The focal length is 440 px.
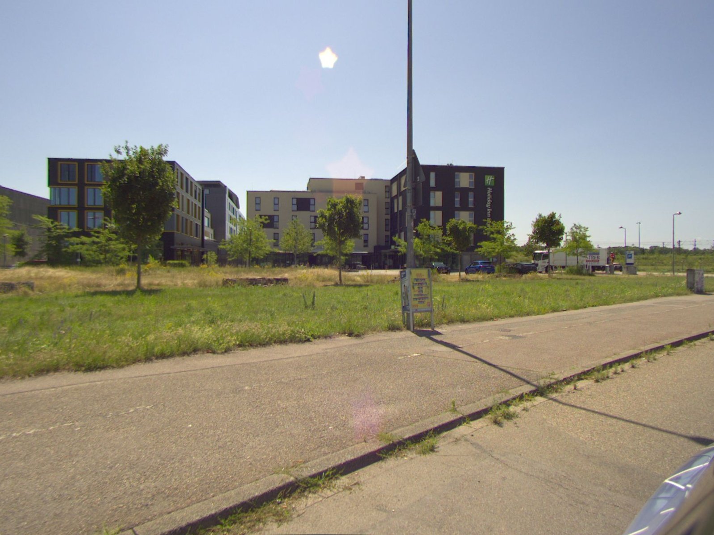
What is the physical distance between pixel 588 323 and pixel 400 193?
6669 centimetres

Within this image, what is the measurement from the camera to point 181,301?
14.2 meters

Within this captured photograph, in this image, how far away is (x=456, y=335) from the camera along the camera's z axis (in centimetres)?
870

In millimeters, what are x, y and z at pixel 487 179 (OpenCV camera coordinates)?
(20766, -13505, 72362)

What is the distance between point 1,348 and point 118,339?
146 centimetres

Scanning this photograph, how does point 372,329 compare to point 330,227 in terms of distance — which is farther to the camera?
point 330,227

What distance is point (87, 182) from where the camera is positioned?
62022 mm

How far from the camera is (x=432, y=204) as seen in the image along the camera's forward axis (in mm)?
71073

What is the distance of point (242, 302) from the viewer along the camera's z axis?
13020 millimetres

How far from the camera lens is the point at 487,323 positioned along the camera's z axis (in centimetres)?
1050

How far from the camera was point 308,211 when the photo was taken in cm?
7732

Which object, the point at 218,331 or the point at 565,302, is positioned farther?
the point at 565,302

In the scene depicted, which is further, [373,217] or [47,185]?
[373,217]

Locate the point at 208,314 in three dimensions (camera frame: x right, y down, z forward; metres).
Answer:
(-3.18, 0.98, 9.28)

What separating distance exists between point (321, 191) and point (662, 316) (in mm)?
68381

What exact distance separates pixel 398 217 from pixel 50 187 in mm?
54634

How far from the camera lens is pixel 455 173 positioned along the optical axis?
71539 millimetres

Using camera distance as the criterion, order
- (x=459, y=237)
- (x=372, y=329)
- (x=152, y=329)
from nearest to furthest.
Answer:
(x=152, y=329) → (x=372, y=329) → (x=459, y=237)

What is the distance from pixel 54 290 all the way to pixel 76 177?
55018 millimetres

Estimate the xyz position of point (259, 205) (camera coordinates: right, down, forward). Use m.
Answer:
(-17.13, -10.37, 76.16)

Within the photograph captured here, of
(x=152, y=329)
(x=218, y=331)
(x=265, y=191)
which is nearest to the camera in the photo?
(x=218, y=331)

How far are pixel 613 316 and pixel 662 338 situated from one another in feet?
11.2

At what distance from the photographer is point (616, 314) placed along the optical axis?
12625 mm
